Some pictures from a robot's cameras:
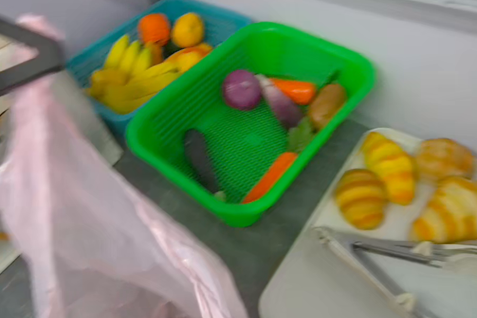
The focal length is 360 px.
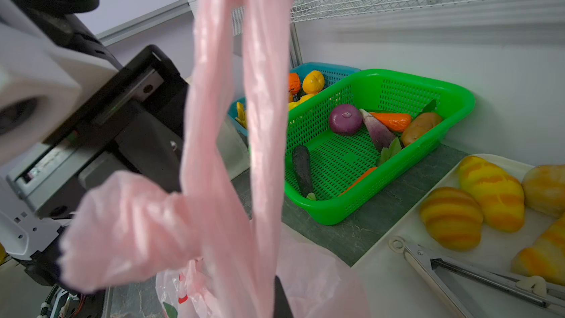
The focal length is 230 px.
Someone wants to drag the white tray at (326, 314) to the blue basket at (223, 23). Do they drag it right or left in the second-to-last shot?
left
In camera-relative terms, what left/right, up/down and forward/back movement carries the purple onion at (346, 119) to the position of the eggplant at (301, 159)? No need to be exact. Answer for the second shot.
left: 107 mm, down: 84 mm and back: 32 mm
